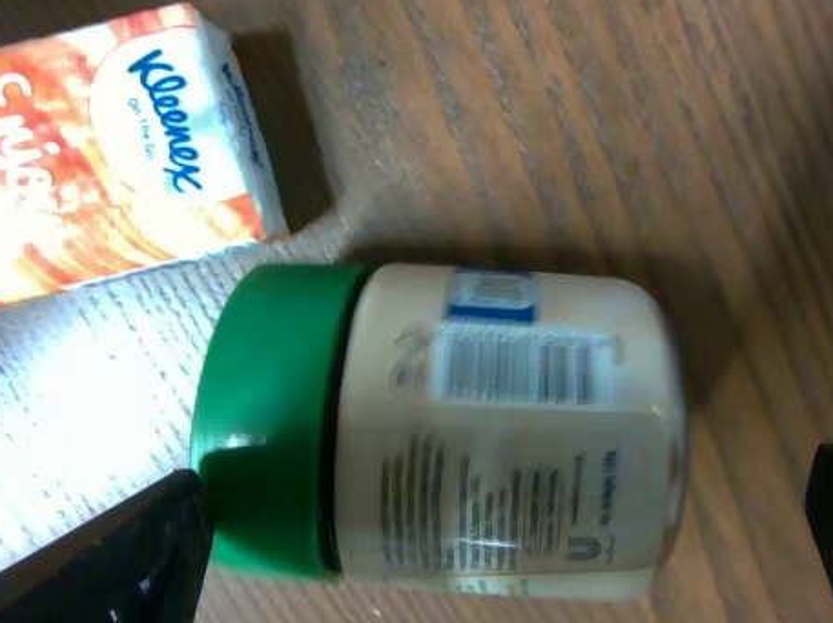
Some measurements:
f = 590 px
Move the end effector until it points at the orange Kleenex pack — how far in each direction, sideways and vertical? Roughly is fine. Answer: That's 0.08 m to the left and 0.04 m up.
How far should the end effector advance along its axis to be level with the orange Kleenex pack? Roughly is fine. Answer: About 0.05 m.
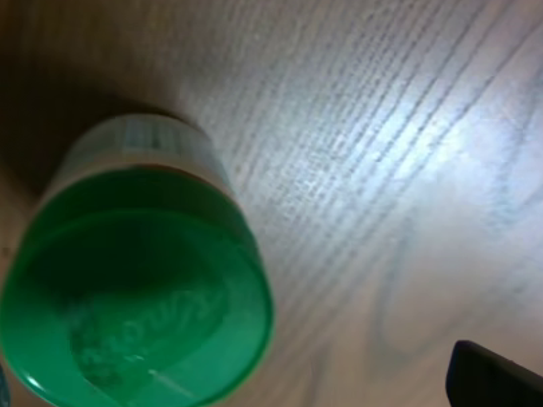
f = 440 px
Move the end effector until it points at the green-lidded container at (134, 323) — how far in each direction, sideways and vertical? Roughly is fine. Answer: That's 0.02 m to the left and 0.01 m up.
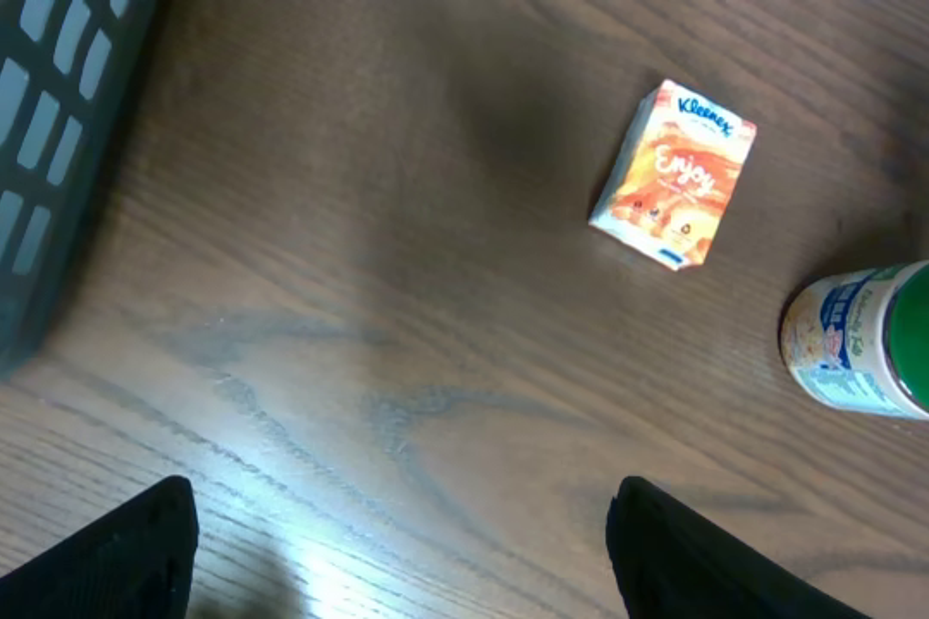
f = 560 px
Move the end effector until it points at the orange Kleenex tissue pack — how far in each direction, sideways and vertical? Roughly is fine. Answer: That's 0.12 m to the right and 0.01 m up.
